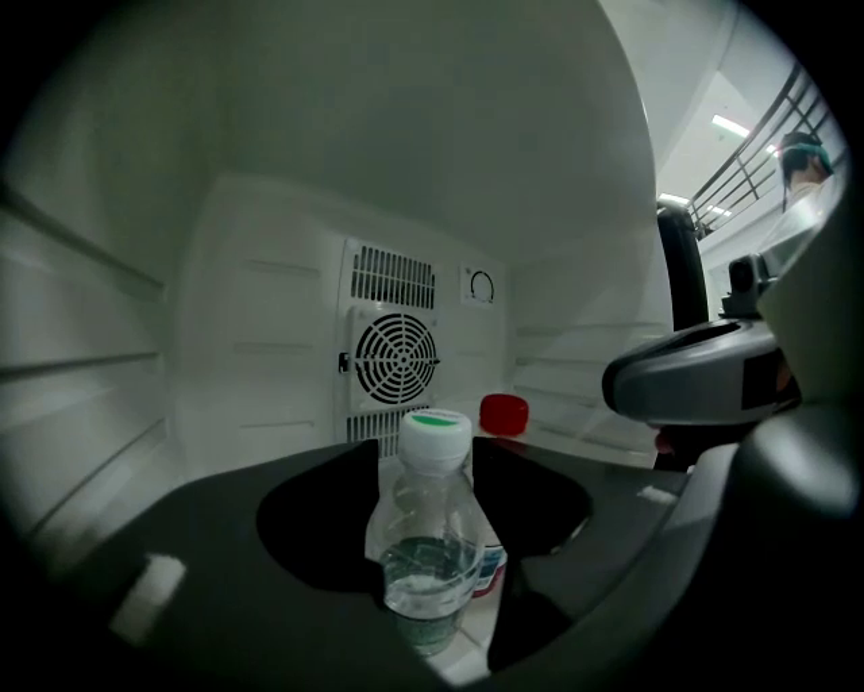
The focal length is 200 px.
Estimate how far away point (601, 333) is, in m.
0.185
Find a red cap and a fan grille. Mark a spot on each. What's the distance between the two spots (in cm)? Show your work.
Red cap: at (505, 414), depth ≈ 12.2 cm
Fan grille: at (396, 358), depth ≈ 17.7 cm
Offset in the image plane ≈ 8.3 cm
Depth offset = 17.7 - 12.2 = 5.5 cm
Total distance = sqrt(offset in the image plane^2 + depth offset^2) = sqrt(8.3^2 + 5.5^2) = 10.0 cm
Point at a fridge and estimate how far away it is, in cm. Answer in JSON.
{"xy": [269, 325], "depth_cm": 12.7}
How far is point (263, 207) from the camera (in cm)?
11.5
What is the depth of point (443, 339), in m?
0.217
